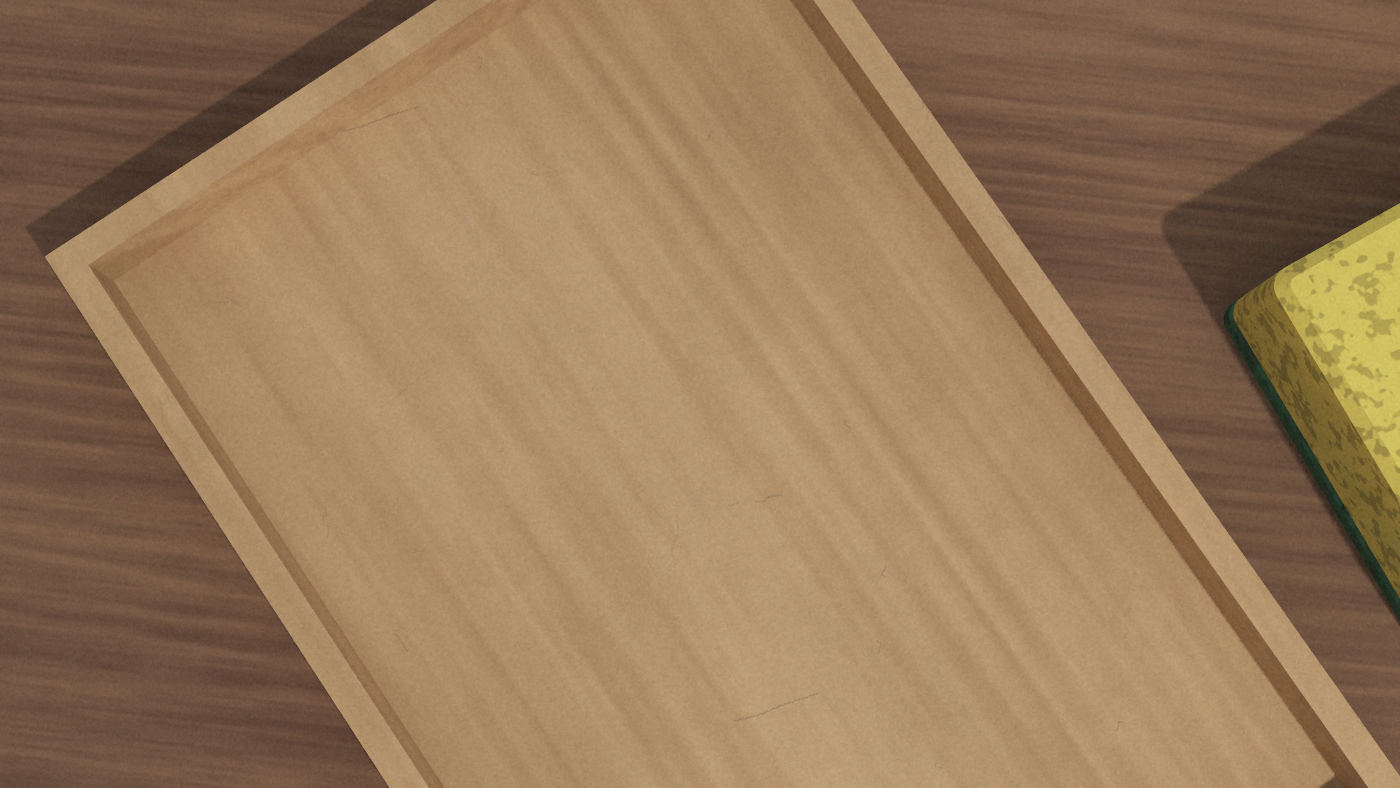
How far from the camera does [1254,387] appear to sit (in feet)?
1.208

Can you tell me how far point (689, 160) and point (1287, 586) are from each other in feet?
0.405

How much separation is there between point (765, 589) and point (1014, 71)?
9.9cm

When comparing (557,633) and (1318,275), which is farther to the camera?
(557,633)

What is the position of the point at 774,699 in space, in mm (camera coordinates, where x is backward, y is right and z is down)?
(-360, 12, 50)

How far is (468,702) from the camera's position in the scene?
1.181ft

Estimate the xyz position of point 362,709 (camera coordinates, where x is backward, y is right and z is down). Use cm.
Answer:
(-34.5, -5.3, 5.0)

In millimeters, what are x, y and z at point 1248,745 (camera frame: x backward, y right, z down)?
(-358, 90, 58)

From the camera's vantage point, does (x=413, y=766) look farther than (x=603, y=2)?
No

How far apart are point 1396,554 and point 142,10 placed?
229mm

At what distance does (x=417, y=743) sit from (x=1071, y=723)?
0.108 metres

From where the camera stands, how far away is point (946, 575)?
14.25 inches

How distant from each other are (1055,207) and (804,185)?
1.70 inches

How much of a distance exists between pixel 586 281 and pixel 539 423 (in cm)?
2.5

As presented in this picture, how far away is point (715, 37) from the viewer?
1.224 ft

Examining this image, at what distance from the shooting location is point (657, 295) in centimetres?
36.8

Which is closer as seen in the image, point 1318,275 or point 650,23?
point 1318,275

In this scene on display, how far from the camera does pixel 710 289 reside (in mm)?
368

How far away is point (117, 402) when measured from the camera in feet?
1.212

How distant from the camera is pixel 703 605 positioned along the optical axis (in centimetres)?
36.2

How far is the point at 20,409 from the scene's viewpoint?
14.55 inches
